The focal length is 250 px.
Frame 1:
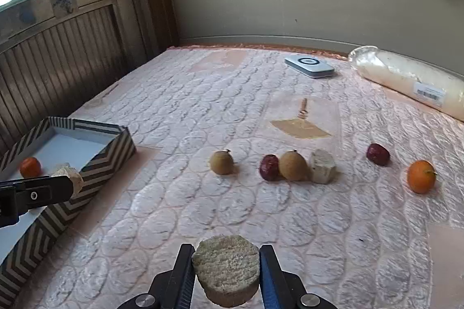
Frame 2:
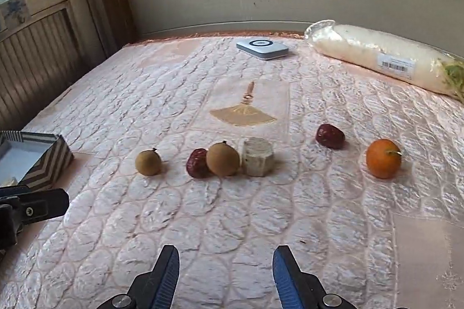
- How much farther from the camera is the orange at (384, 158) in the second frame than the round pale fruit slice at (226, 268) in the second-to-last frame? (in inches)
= 2.4
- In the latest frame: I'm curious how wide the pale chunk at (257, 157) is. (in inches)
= 1.1
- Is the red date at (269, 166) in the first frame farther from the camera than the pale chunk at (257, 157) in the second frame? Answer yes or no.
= yes
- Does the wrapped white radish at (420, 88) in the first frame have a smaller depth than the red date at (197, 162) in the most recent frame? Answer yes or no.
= no
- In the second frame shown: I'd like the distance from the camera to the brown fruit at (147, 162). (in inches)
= 8.3
